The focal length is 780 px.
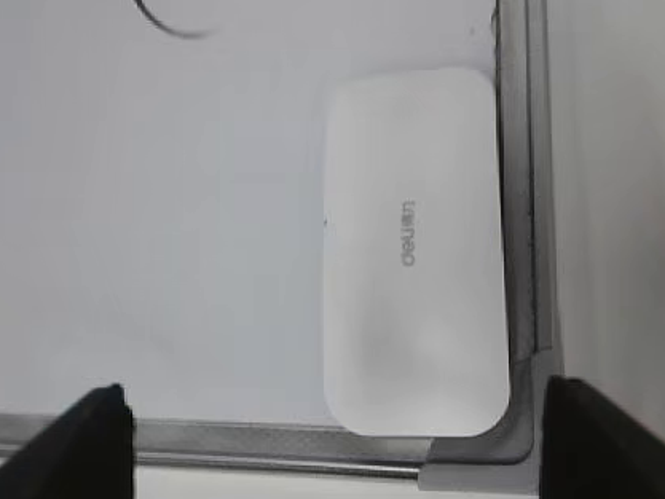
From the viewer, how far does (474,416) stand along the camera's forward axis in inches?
9.73

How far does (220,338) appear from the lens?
30.9 cm

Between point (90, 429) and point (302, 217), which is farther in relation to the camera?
point (302, 217)

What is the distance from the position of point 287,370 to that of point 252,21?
0.159 m

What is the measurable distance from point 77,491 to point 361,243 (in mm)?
194

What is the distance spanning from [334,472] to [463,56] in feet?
0.559

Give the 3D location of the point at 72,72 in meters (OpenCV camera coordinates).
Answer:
(-0.122, -0.083, 0.373)

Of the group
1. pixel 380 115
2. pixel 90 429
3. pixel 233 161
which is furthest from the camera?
pixel 233 161

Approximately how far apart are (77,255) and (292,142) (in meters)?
0.106

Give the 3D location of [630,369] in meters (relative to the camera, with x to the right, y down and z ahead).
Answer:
(0.104, 0.042, 0.271)

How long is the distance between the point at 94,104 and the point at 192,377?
0.140 m

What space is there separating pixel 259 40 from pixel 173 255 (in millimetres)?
103

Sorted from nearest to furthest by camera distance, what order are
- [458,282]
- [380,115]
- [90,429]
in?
[90,429]
[458,282]
[380,115]

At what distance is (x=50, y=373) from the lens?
0.327 meters

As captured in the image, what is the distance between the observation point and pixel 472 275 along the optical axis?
0.261 metres

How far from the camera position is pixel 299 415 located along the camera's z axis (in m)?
0.291

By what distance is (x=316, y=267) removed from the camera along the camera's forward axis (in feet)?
1.008

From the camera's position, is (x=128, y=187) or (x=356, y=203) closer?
(x=356, y=203)

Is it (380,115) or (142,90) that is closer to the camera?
(380,115)

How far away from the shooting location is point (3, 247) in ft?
1.156

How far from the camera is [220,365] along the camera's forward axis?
0.305m

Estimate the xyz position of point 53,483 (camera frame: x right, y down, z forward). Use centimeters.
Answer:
(-3.2, 2.7, 8.9)

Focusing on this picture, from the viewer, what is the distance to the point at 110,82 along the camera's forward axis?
365 millimetres
